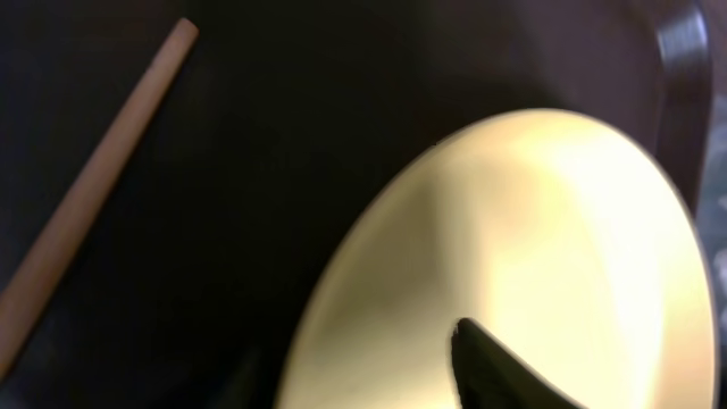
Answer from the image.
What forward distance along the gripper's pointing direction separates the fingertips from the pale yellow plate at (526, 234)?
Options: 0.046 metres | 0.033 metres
0.046 metres
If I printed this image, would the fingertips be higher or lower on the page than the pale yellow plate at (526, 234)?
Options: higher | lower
lower
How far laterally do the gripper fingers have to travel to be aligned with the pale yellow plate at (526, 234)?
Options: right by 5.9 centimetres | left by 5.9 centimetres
right by 5.9 centimetres
